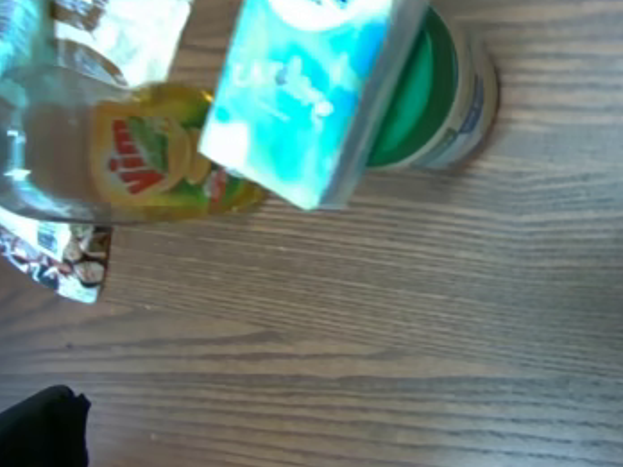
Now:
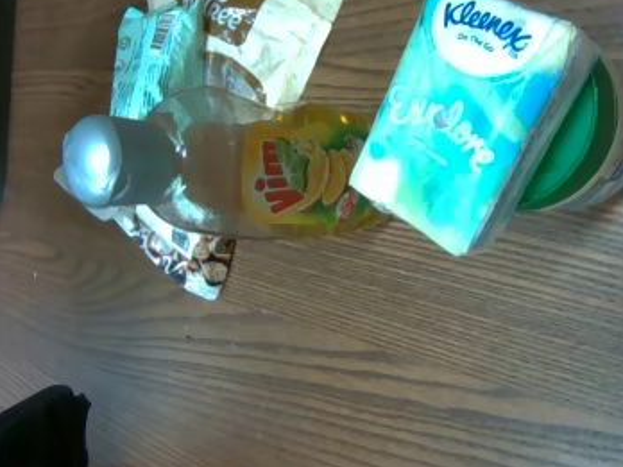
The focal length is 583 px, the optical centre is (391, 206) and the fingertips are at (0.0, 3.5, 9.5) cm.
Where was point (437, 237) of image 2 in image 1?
[290, 195]
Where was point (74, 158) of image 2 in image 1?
out of view
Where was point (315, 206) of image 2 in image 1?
[180, 186]
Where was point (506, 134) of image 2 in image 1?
[342, 85]
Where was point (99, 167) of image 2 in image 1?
out of view
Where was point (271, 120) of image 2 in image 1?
[122, 99]
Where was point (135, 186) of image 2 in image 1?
out of view
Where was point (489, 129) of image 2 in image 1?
[327, 82]
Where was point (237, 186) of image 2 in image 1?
[85, 168]
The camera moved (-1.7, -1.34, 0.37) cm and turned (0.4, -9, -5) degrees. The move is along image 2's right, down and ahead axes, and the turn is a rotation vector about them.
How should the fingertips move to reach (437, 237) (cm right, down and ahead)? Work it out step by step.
In image 1: (290, 195)
Lens distortion: small
Without the rotation = (290, 195) rotated by (-0.4, 9, 5) degrees = (384, 195)
Parallax in x = 384 − 437 = -53 px
Pixels from centre = 384 − 391 = -7 px
Depth = (focal length × move right − pixels from centre × move ahead) / parallax = (583 × (-1.7) − (-7) × 0.37) / (-53) = (-991.1 − (-2.59)) / (-53) = -988.51 / (-53) = 18.7 cm
Right of the camera = (x − centre x) × depth / focal length = (437 − 391) × 18.7 / 583 = 1.5 cm
Down from the camera = (y − centre y) × depth / focal length = (237 − 206) × 18.7 / 583 = 1.0 cm
From the fingertips = (right, down, depth) − fingertips = (1.5, 1.0, 18.7) − (0.0, 3.5, 9.5) = (1.5, -2.5, 9.2) cm
Is that point where the fingertips would close? no
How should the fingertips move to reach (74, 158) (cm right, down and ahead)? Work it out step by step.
In image 1: out of view, so can't triangulate
Depth ≈ 19.2 cm
Right of the camera ≈ -10.6 cm
Down from the camera ≈ -1.6 cm
From the fingertips = (right, down, depth) − fingertips = (-10.6, -1.6, 19.2) − (0.0, 3.5, 9.5) = (-10.6, -5.1, 9.7) cm
Is that point where the fingertips would close? no
